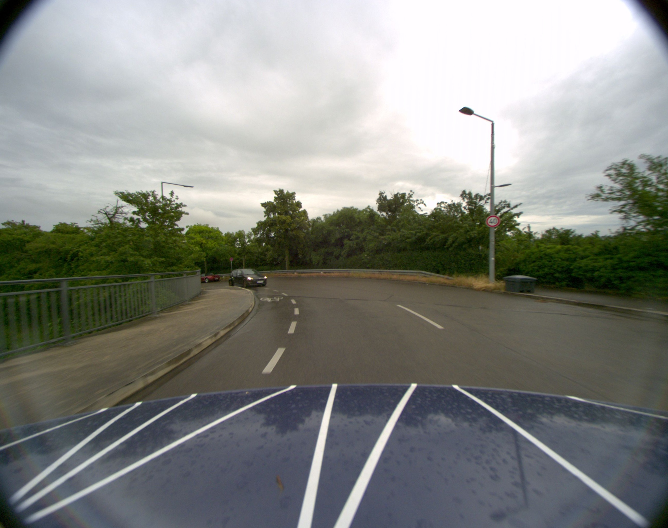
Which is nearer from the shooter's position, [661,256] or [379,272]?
[661,256]

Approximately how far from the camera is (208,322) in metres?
6.43

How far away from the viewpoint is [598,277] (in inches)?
375

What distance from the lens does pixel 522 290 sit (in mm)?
10078

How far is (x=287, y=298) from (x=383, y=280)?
31.0ft

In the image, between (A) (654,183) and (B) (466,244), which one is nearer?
(A) (654,183)

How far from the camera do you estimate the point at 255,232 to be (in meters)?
28.0

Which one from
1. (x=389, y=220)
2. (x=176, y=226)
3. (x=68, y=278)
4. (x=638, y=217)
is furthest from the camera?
(x=389, y=220)

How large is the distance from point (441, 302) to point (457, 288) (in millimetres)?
4183

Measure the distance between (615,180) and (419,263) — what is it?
1113 cm

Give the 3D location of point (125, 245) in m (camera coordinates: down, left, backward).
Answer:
(-1.08, 10.90, -12.18)

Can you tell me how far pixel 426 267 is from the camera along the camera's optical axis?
1835cm

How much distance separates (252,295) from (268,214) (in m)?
18.4

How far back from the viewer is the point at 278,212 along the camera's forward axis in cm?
2737

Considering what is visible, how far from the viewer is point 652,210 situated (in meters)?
7.61

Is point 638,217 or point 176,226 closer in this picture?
point 638,217

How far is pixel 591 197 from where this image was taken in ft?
31.6

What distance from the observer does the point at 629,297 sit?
8745 millimetres

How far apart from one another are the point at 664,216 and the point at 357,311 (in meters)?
10.1

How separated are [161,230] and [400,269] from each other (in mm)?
17252

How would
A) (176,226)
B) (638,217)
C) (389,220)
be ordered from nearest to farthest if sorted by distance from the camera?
(638,217), (176,226), (389,220)

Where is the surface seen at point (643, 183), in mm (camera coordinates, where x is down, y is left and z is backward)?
(-2871, -10623, -8093)

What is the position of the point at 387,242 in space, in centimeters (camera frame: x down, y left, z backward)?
(-222, -479, -2150)
